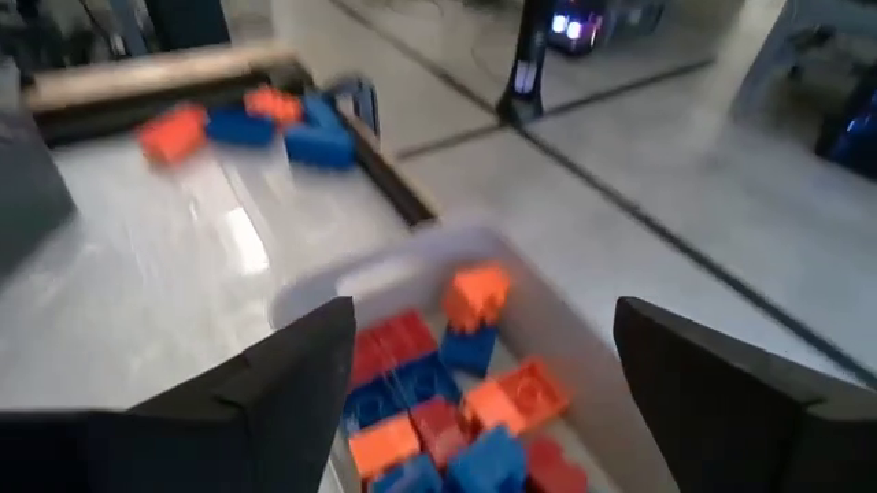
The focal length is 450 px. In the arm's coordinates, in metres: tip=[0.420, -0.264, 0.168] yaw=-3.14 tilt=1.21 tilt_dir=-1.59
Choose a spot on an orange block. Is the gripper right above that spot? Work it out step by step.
Orange block: at (385, 444)
Spot straight below the gripper: below the image
Offset right in the image ≈ -0.031 m
Offset up in the image ≈ 0.031 m
Image right, in the arm's axes = (cos(yaw), sin(yaw)) = (cos(-3.14), sin(-3.14)) = (-1.000, -0.002)
Image up, in the arm's axes = (-sin(yaw), cos(yaw)) = (0.002, -1.000)
Move = offset right × image right + offset up × image up = -0.031 × (-1.000, -0.002) + 0.031 × (0.002, -1.000) = (0.031, -0.031) m
Target = tip + move = (0.420, -0.264) + (0.031, -0.031) = (0.451, -0.295) m
Distance to move = √(0.031² + (-0.031)²) = 0.044 m
Lined up (within 0.02 m)? 0.044 ≥ 0.02, so no
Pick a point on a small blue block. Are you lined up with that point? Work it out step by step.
Small blue block: at (467, 348)
Spot straight below the gripper: below the image
Offset right in the image ≈ 0.013 m
Offset up in the image ≈ 0.094 m
Image right, in the arm's axes = (cos(yaw), sin(yaw)) = (cos(-3.14), sin(-3.14)) = (-1.000, -0.002)
Image up, in the arm's axes = (-sin(yaw), cos(yaw)) = (0.002, -1.000)
Move = offset right × image right + offset up × image up = 0.013 × (-1.000, -0.002) + 0.094 × (0.002, -1.000) = (-0.013, -0.094) m
Target = tip + move = (0.420, -0.264) + (-0.013, -0.094) = (0.407, -0.358) m
Distance to move = √((-0.013)² + (-0.094)²) = 0.095 m
Lined up (within 0.02 m)? 0.095 ≥ 0.02, so no
